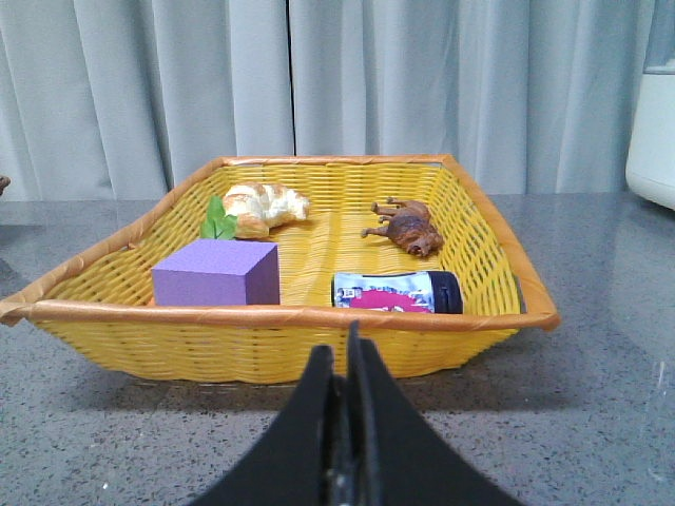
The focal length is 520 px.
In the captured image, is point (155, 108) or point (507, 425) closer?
point (507, 425)

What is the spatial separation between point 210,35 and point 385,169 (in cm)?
33.0

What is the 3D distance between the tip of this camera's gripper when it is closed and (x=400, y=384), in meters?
0.204

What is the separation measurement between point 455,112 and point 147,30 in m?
0.449

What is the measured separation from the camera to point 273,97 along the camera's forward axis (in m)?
0.734

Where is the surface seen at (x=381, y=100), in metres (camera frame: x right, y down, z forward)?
(0.068, -0.202, 0.748)

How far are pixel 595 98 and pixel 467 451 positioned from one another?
624 millimetres

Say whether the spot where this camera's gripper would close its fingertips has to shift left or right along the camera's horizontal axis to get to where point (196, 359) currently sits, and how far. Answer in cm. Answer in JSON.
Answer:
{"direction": "left", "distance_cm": 7.8}

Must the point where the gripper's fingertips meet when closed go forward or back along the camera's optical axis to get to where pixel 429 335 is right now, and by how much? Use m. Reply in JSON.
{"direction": "forward", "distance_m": 0.150}

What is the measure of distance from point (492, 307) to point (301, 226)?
0.979 ft

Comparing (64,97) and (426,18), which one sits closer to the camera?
(426,18)

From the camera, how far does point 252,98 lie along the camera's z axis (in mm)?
738

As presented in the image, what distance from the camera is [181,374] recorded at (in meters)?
0.300

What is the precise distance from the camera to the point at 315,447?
2.90 inches

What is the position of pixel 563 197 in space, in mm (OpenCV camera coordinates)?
(325, -61, 739)

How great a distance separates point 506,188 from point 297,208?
36.3cm

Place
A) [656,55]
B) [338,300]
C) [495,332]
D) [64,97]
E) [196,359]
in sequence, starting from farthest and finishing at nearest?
[64,97] → [656,55] → [338,300] → [196,359] → [495,332]

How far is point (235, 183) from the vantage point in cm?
60.8

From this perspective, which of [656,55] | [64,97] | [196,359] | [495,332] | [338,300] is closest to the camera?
[495,332]

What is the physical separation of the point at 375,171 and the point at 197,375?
0.372 metres

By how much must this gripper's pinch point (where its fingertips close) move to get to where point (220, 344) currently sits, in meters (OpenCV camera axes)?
(-0.062, 0.022, 0.157)

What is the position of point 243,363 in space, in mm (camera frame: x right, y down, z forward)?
(-50, 67, 285)

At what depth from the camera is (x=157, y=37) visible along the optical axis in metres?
0.711

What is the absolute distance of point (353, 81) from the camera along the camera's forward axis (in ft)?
2.419

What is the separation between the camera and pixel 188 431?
276 mm

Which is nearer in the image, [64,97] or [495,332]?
[495,332]

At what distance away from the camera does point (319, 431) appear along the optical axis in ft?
0.256
